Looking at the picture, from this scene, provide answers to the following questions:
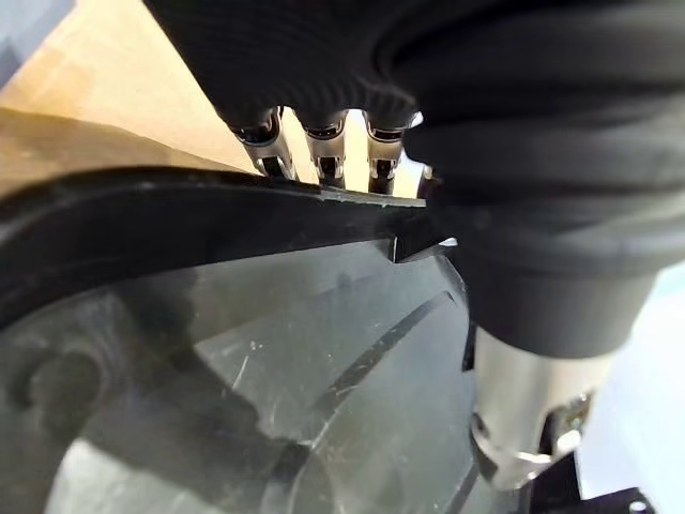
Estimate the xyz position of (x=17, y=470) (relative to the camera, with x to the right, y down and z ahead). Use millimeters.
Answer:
(-77, 45, 76)

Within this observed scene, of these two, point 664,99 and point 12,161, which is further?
point 12,161

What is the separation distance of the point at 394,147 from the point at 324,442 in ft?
0.426

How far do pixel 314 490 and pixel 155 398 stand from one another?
0.075m

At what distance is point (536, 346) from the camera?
2.52 inches

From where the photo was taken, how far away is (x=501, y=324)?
6.7 centimetres

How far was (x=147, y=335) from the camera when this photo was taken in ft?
0.345

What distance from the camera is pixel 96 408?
0.092m

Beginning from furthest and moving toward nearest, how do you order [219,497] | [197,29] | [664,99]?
[219,497] → [197,29] → [664,99]

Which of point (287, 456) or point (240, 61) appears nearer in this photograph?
point (240, 61)

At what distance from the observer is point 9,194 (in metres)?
0.061

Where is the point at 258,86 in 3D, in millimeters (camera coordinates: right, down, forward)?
(-22, -46, 81)

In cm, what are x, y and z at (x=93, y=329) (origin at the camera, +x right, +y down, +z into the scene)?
(-7.3, 1.5, 9.5)

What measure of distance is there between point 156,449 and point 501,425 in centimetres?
9.6

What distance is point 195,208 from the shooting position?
8.9 cm

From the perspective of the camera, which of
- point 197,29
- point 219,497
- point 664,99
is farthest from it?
point 219,497

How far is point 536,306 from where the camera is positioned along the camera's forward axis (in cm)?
6.0

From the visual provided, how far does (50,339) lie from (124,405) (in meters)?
0.026

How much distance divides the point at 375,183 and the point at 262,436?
0.120m

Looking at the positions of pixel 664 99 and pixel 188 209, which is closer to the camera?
pixel 664 99

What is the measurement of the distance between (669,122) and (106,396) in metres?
0.132

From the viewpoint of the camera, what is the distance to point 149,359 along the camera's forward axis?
0.105m

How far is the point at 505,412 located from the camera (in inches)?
3.03
